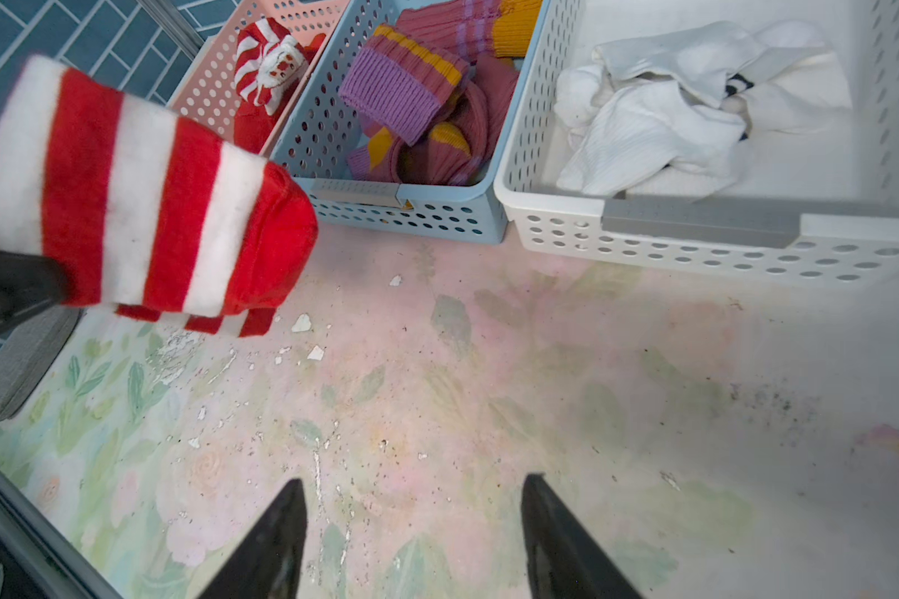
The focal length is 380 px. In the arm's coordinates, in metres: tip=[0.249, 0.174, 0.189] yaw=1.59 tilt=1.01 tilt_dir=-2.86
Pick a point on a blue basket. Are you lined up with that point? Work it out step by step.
Blue basket: pixel (366, 201)
Going straight down, the gripper lands at: (512, 494)
Gap right in the image ≈ -0.072 m
Gap up in the image ≈ 0.181 m
Image right, in the arm's axes = (cos(yaw), sin(yaw)) = (cos(1.59), sin(1.59)) = (-0.019, 1.000)
Image up, in the arm's axes = (-sin(yaw), cos(yaw)) = (-1.000, -0.019)
Move = gap right × image right + gap up × image up = -0.072 × (-0.019, 1.000) + 0.181 × (-1.000, -0.019) = (-0.180, -0.075) m
Goal = tip + move = (0.249, 0.174) + (-0.180, -0.075) = (0.069, 0.099) m
Length of the move = √((-0.180)² + (-0.075)²) = 0.195 m
Lined up (within 0.02 m)? 0.195 ≥ 0.02, so no
